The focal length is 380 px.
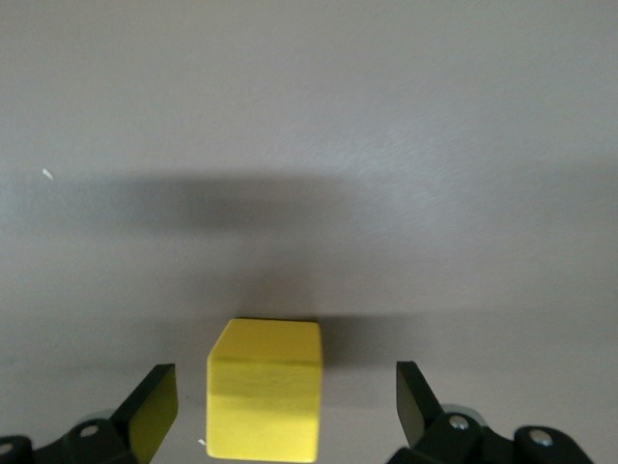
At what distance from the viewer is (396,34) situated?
19.0 cm

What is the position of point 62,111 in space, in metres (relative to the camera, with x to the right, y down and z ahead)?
(-0.131, -0.064, 0.195)

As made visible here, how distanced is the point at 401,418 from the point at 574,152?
0.17 meters

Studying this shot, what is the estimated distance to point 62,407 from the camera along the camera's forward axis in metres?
0.21

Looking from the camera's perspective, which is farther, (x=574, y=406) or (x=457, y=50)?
(x=574, y=406)

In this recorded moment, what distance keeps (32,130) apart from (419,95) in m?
0.20

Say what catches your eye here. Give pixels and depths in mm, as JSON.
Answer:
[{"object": "block", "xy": [266, 391], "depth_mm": 163}]

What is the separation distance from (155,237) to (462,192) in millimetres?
167

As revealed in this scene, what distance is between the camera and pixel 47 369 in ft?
0.69

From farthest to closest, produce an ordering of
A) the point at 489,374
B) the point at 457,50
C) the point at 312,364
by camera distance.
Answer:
the point at 489,374 > the point at 457,50 > the point at 312,364

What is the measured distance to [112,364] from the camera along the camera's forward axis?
0.21 metres

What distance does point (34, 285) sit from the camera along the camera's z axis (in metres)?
0.20

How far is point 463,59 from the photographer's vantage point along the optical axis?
192 millimetres

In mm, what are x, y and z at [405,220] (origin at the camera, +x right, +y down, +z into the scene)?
(51, -7, 202)

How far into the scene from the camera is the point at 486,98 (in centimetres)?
19.4

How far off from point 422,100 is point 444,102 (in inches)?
0.47

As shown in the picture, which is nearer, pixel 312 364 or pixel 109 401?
pixel 312 364

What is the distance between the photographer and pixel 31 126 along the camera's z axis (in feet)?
0.64
